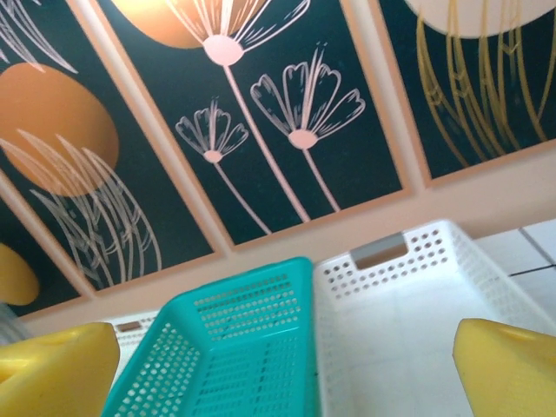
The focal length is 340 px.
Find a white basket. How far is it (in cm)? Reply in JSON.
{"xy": [388, 316], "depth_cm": 46.8}
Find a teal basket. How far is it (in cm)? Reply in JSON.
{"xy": [227, 349], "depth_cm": 55.5}
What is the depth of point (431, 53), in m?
0.45
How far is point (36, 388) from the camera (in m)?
0.06
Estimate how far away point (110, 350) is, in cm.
9.0
